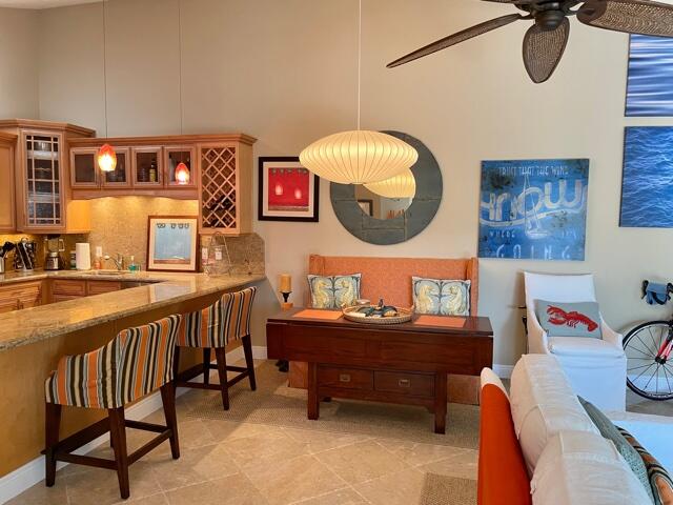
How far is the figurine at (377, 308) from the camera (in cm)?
380.8
